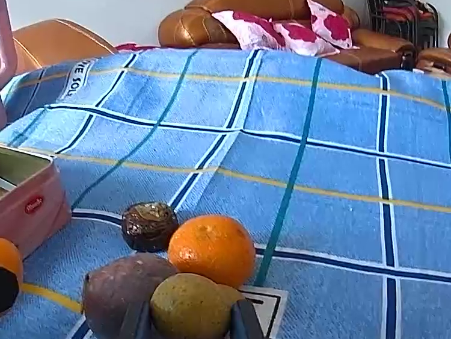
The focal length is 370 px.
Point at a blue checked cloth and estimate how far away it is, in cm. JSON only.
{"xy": [364, 222], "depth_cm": 23.7}
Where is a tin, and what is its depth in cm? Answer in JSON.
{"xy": [3, 150], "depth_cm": 28.7}
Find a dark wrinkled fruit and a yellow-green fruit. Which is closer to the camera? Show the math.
Dark wrinkled fruit: pixel (150, 226), depth ≈ 22.7 cm
Yellow-green fruit: pixel (192, 309), depth ≈ 11.1 cm
Depths: 11.1 < 22.7
Closer to the camera: yellow-green fruit
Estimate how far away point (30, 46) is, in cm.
111.5
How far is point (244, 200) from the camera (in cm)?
26.7
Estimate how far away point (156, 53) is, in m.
0.443
